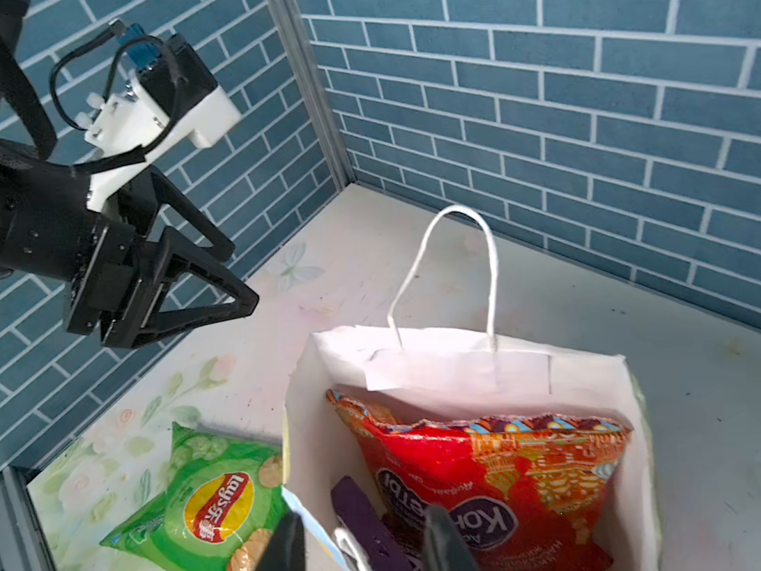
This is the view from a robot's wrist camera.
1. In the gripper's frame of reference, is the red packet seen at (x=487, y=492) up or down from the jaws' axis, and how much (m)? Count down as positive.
0.22
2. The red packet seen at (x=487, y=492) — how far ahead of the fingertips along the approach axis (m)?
0.18
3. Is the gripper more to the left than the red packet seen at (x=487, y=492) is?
yes
